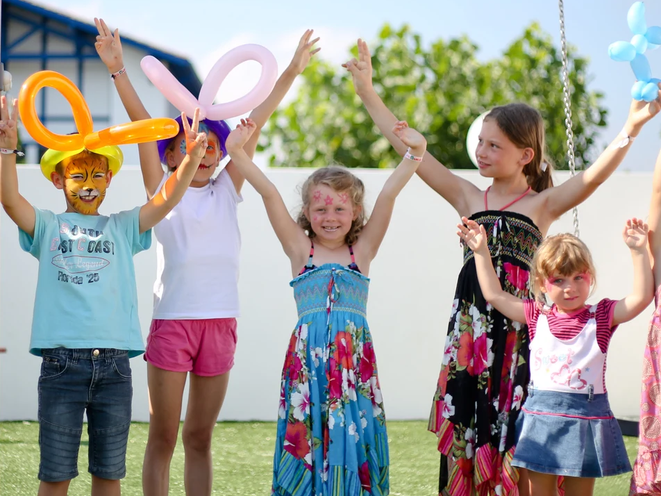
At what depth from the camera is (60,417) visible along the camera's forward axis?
2.87 meters

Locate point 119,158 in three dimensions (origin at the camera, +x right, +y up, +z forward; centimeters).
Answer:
(-70, 30, 319)

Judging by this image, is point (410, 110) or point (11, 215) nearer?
point (11, 215)

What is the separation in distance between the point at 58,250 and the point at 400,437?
14.0 ft

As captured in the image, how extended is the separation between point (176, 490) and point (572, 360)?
8.09 feet

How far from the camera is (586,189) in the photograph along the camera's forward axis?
336 centimetres

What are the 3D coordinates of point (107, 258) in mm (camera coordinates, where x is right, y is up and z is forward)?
(-694, -31, 3000)

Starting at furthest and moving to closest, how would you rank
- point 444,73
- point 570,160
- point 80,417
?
point 444,73 > point 570,160 > point 80,417

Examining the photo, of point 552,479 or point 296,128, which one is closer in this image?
point 552,479

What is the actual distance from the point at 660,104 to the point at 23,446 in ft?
14.1

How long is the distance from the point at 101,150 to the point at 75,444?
3.04 feet

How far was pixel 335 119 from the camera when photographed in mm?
40308

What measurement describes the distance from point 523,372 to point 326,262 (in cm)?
74

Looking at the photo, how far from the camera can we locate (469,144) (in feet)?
20.7

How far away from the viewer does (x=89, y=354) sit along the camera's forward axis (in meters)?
2.90

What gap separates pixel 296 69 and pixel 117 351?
1193mm

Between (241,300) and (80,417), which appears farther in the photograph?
(241,300)

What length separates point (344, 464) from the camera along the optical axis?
3151mm

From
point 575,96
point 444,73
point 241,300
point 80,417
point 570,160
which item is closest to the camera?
point 80,417

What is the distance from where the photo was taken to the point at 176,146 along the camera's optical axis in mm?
3350

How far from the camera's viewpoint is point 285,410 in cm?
321

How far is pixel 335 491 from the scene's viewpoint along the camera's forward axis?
10.2 ft

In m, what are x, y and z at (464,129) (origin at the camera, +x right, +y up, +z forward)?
(4.83, 4.30, 35.98)
